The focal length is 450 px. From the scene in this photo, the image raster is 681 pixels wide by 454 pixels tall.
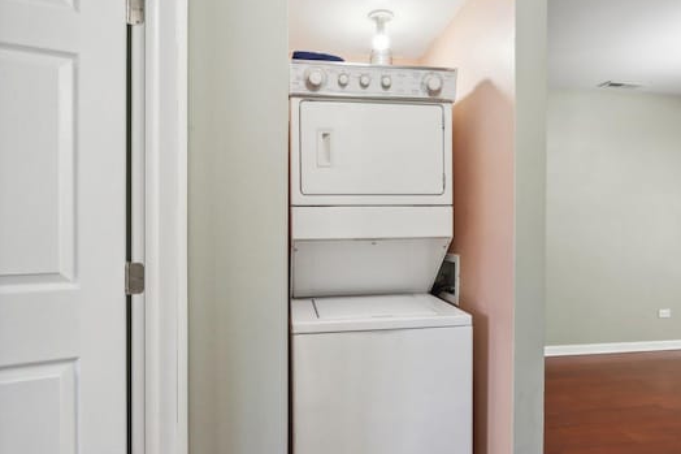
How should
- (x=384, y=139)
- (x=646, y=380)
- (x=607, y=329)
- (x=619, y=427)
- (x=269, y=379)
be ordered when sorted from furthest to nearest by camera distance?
(x=607, y=329) > (x=646, y=380) > (x=619, y=427) > (x=384, y=139) > (x=269, y=379)

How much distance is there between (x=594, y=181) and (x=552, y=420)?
2.38m

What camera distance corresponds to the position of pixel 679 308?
4.42m

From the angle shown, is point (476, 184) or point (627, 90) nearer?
point (476, 184)

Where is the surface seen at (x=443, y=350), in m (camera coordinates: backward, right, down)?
(-1.74, 0.40, 0.48)

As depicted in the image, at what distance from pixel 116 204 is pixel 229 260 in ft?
1.31

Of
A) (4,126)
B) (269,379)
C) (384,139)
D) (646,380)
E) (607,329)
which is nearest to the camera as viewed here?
(4,126)

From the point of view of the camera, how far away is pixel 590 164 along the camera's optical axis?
13.7ft

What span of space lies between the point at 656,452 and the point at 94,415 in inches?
112

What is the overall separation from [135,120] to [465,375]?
1463 mm

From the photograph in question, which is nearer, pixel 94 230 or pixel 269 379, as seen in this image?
pixel 94 230

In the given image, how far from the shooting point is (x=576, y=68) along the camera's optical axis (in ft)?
11.8

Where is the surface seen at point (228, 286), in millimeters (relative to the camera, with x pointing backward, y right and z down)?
(-1513, -374, 199)

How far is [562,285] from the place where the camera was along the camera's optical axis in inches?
164

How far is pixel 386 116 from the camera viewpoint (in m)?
1.85

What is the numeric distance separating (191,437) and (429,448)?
2.88 feet

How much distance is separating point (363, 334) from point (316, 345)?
179mm

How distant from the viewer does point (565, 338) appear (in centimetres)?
421

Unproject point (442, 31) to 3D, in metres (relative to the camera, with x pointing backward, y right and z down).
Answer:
(-2.47, 0.57, -1.08)

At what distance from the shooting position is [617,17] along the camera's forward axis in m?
2.68

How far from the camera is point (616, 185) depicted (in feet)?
13.9

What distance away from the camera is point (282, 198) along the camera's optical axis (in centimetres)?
156
